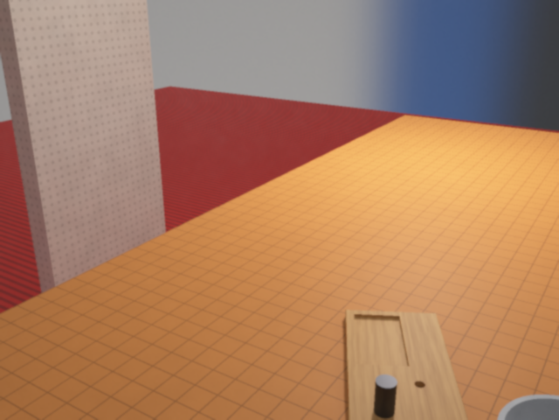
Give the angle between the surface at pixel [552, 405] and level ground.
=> approx. 85°
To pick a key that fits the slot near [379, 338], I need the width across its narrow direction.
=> approx. 50 millimeters
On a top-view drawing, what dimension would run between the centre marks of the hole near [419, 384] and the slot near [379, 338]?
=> approx. 79 millimeters
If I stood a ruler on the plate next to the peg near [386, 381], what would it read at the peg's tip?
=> approx. 32 millimeters
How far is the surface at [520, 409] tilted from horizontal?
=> approx. 85°
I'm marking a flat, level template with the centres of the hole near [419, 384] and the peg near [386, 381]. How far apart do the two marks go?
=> approx. 53 millimeters
